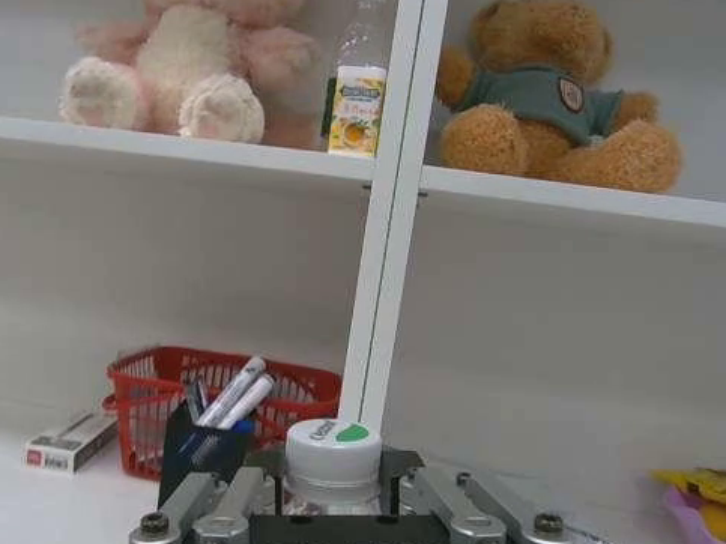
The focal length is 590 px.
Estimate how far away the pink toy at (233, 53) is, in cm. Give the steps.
Physical span ≈ 23.0 cm
Edge pixels: (93, 53), (316, 53)
Span in the image = 316 - 93 = 223 px
Depth = focal length × physical span / span in the image = 590 × 23.0 / 223 = 60.9 cm
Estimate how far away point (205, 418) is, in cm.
53.4
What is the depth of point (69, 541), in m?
0.489
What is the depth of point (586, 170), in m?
0.513
